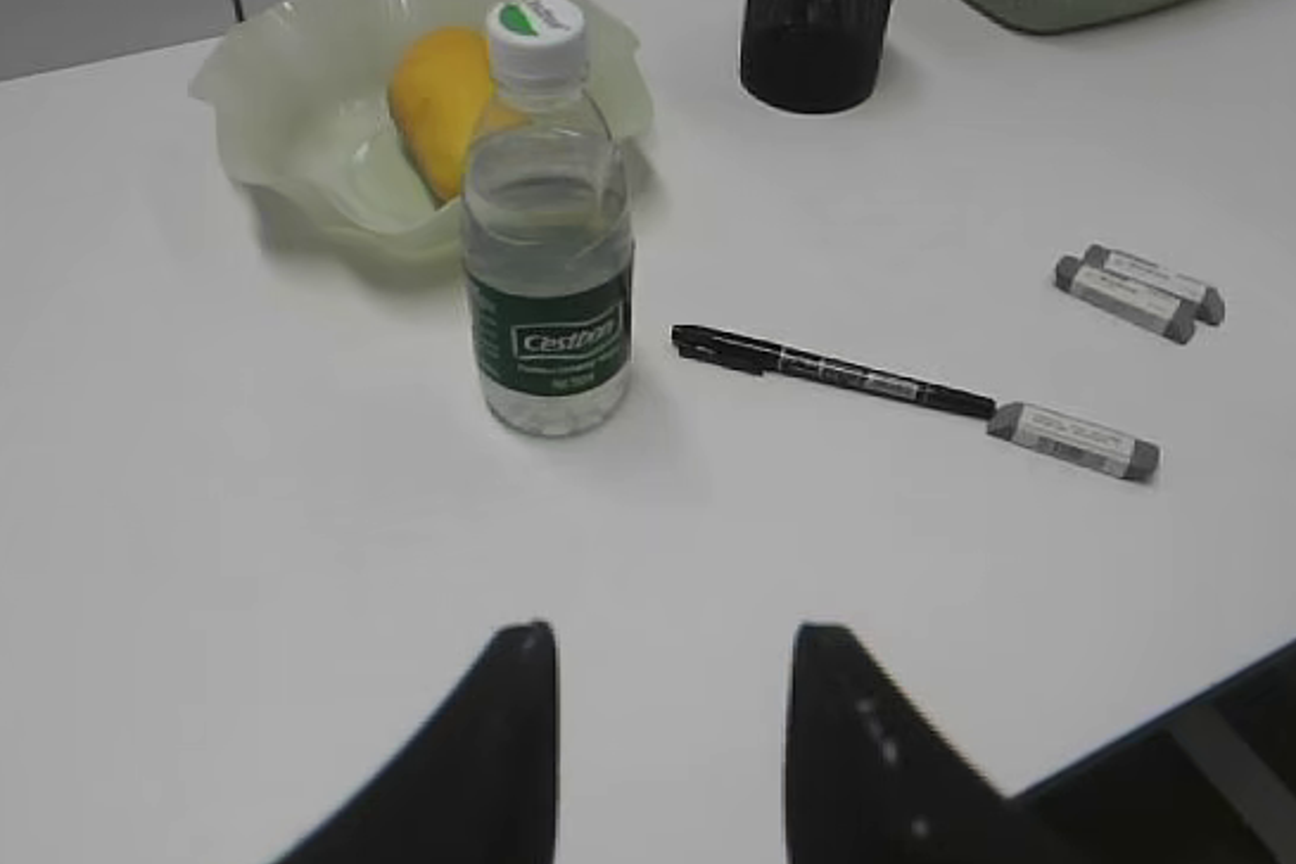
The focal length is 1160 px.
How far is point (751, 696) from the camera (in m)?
0.39
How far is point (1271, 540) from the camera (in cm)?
44.2
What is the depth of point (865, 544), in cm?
43.5
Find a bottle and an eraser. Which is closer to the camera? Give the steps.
Bottle: at (547, 238), depth ≈ 39.5 cm
Eraser: at (1076, 440), depth ≈ 46.1 cm
Depths: 39.5 < 46.1
Answer: bottle
